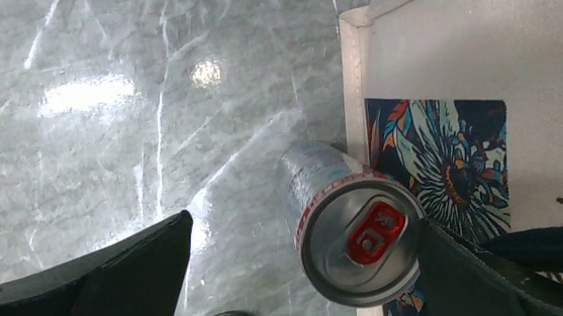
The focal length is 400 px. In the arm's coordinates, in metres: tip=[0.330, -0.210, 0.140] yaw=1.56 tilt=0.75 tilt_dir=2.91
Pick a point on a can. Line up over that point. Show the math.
Can: at (355, 219)
Where the gripper would land: (303, 226)
Offset right in the image ~ 0.019 m
Offset up in the image ~ 0.004 m
Image right, in the arm's axes = (cos(yaw), sin(yaw)) = (cos(1.56), sin(1.56)) = (0.011, 1.000)
Image up, in the arm's axes = (-sin(yaw), cos(yaw)) = (-1.000, 0.011)
Move = offset right * image right + offset up * image up = 0.019 * (0.011, 1.000) + 0.004 * (-1.000, 0.011) = (-0.004, 0.019) m
New position = tip + move = (0.330, -0.210) + (-0.004, 0.019) = (0.326, -0.191) m
Distance to move = sqrt((-0.004)**2 + 0.019**2) = 0.019 m
Already lined up (within 0.02 m)? 0.019 < 0.02, so yes
